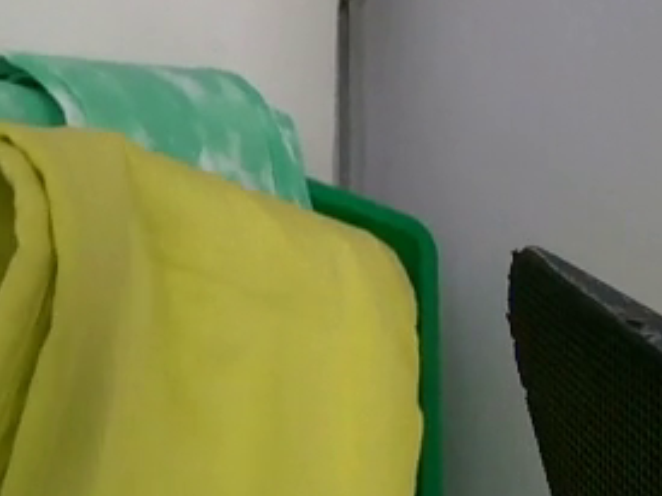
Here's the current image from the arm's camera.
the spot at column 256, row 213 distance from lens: 33.1 cm
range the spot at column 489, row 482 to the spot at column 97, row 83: 27.9 cm
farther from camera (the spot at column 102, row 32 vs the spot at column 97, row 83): the spot at column 102, row 32
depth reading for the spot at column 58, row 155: 22.3 cm
